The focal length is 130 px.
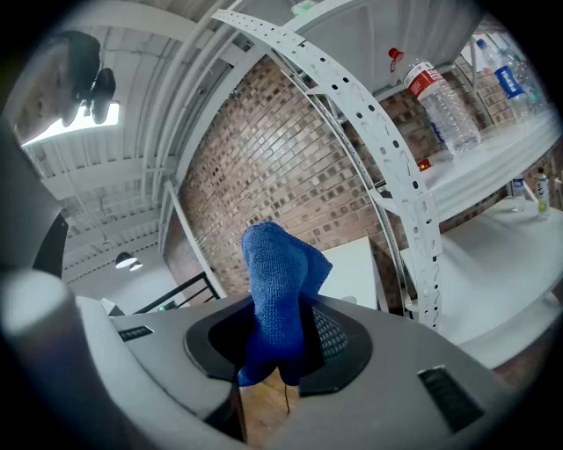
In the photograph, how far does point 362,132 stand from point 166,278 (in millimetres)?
5936

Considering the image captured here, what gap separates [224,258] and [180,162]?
165.3cm

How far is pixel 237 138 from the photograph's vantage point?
3.406 ft

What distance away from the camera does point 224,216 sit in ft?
4.708

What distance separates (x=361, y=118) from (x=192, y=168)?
206.0 centimetres

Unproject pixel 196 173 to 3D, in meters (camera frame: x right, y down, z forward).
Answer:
(-1.124, -0.688, 1.530)

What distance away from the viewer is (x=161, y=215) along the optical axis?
2.602 meters

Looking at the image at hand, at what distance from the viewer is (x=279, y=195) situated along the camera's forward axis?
3.270 feet

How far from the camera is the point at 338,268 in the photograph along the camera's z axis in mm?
615

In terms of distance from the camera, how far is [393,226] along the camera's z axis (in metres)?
0.658

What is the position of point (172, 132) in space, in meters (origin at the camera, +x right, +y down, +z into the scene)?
(-1.323, -1.139, 1.153)

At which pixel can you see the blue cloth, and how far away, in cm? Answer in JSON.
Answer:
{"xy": [276, 282], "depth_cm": 8.1}

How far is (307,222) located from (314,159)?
43.4 centimetres

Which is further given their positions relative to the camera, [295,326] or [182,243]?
[182,243]

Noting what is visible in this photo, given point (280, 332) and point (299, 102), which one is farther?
point (299, 102)

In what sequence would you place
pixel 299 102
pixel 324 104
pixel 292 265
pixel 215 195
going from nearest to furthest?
pixel 292 265, pixel 324 104, pixel 299 102, pixel 215 195

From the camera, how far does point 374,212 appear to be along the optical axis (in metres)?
0.695

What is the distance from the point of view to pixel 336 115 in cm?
55.7
